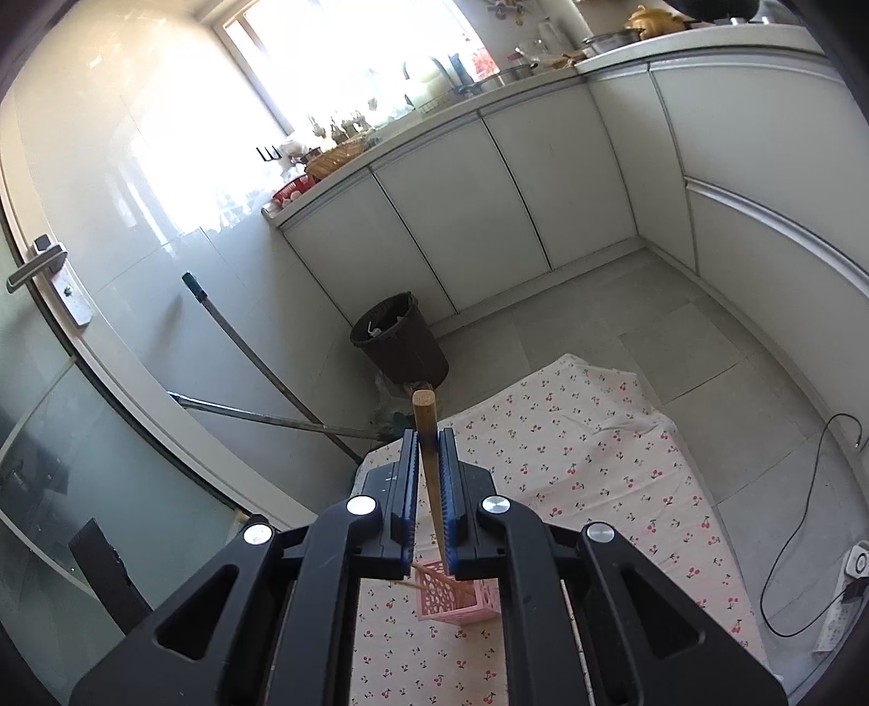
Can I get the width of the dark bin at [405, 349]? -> about 21.2cm
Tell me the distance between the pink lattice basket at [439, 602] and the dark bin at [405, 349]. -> about 79.9cm
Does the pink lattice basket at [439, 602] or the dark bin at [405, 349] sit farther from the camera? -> the dark bin
